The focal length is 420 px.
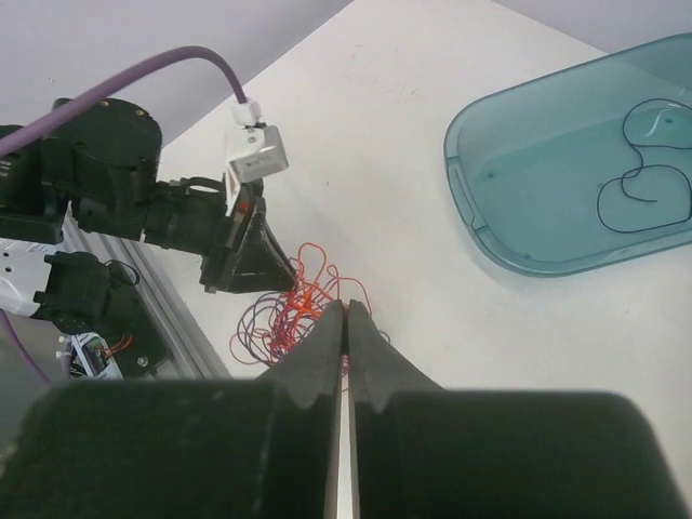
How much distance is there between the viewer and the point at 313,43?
777 mm

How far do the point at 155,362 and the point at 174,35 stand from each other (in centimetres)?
53.2

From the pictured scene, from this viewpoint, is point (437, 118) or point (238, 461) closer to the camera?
point (238, 461)

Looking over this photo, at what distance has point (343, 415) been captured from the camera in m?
0.079

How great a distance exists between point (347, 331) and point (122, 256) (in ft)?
2.155

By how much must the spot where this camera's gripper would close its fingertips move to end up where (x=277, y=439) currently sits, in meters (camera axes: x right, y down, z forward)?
(-0.004, -0.003, -0.115)

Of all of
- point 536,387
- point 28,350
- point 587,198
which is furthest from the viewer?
point 28,350

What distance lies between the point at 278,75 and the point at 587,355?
0.664 m

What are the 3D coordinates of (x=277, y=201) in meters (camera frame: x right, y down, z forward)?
(-0.106, -0.096, 0.641)

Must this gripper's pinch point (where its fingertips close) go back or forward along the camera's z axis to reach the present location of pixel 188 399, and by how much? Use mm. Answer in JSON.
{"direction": "back", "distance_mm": 117}

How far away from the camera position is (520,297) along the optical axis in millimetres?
499

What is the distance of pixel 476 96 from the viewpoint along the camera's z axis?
2.096 feet

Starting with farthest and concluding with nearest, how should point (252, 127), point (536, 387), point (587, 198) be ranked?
point (587, 198), point (536, 387), point (252, 127)

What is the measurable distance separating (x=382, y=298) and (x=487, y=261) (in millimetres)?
140

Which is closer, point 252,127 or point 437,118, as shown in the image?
point 252,127

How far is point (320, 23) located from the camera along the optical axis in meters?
0.851

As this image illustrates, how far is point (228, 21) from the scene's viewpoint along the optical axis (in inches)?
28.98

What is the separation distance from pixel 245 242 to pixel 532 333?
0.334 metres

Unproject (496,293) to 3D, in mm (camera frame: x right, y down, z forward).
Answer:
(180, 34, 508)

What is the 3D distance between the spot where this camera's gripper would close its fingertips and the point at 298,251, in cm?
45.3

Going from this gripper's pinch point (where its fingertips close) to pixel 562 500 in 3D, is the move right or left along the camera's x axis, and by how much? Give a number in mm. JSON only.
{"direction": "right", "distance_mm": 16}

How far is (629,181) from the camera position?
1.724ft

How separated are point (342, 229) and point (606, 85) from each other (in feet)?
1.276

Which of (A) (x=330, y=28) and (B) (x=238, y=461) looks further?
(A) (x=330, y=28)

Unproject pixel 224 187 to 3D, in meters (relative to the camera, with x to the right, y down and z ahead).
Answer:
(-0.107, -0.068, 0.368)

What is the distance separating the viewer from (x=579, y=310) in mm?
478

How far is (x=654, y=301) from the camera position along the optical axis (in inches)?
18.24
